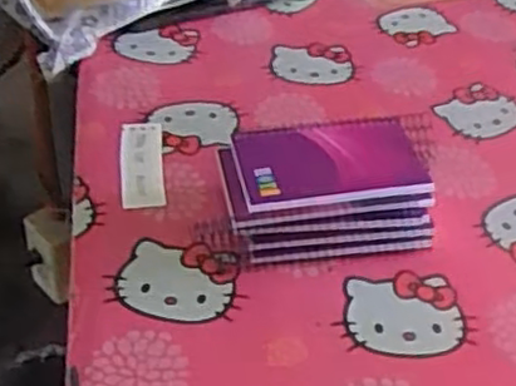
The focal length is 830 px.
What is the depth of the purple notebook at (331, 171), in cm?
59.2
